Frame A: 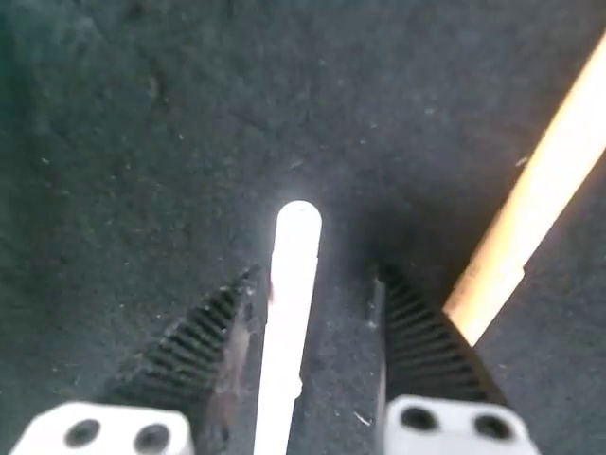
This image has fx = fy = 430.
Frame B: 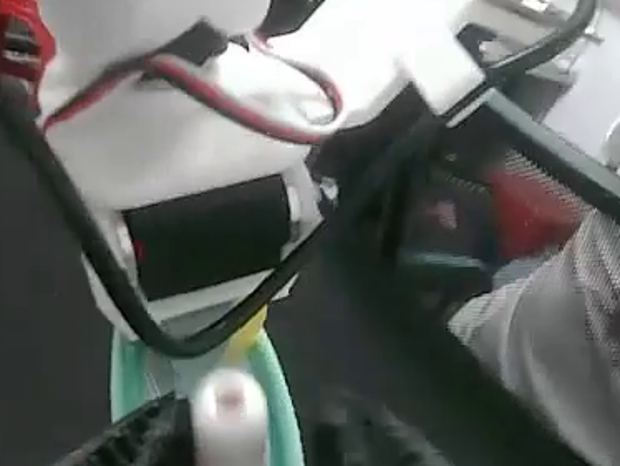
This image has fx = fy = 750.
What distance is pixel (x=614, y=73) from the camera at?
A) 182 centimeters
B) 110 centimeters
A
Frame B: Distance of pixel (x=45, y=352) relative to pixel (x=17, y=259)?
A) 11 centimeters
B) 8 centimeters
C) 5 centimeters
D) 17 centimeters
B
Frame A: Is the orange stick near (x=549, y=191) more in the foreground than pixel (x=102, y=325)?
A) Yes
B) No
A
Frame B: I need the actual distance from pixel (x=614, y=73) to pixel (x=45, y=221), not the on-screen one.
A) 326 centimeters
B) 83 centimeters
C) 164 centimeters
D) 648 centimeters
C
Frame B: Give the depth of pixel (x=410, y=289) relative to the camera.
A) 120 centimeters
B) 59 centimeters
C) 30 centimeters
B
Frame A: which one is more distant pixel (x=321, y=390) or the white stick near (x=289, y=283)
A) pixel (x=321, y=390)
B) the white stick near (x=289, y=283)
A
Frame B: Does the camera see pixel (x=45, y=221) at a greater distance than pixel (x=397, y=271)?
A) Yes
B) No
B
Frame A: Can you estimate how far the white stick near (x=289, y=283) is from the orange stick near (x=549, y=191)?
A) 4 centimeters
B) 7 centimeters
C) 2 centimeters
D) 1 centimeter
B
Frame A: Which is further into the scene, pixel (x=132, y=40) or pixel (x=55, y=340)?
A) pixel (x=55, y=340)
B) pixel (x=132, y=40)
A
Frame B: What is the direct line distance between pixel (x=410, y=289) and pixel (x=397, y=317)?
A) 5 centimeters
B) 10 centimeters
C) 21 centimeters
A
